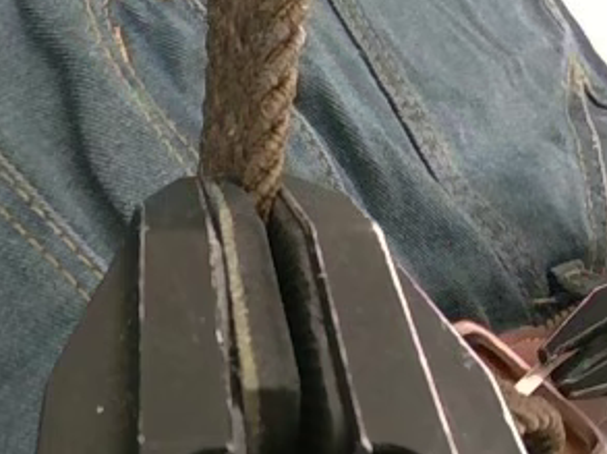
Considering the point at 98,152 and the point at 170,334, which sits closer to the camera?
the point at 170,334

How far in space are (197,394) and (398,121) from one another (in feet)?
0.678

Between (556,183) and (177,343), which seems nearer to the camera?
(177,343)

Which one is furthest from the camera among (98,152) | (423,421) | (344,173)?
(344,173)

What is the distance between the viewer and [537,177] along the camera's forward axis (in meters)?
0.291

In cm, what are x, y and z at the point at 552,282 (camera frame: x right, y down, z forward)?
(7.1, 1.6, 25.0)

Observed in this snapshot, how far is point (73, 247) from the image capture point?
6.50 inches

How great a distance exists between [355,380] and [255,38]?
0.130 ft

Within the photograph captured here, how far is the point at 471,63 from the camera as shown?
306 mm

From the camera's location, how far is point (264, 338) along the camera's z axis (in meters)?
0.066

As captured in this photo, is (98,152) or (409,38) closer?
(98,152)

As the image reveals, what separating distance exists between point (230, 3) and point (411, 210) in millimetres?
151

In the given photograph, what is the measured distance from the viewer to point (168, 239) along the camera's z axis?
71 mm

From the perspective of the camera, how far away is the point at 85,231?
16.9cm

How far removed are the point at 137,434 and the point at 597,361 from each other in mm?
157

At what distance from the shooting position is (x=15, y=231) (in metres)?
0.159

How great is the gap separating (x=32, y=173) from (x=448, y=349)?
4.82 inches

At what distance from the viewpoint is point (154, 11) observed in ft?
0.672

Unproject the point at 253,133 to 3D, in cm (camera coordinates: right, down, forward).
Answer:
(-0.5, -1.0, 8.5)

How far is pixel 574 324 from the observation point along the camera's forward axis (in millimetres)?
198

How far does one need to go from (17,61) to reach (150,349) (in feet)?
0.440

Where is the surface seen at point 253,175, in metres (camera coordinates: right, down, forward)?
(-0.005, -0.005, 0.085)

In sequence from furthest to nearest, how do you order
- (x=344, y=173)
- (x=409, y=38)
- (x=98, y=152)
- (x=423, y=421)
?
1. (x=409, y=38)
2. (x=344, y=173)
3. (x=98, y=152)
4. (x=423, y=421)
